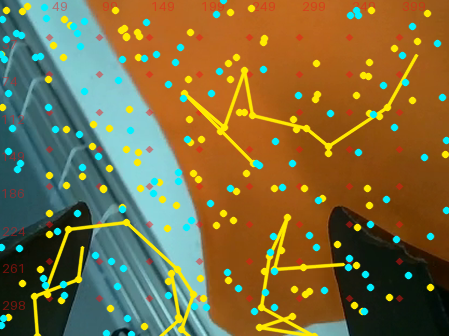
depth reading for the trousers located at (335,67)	0.178 m.
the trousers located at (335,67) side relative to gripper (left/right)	Right.
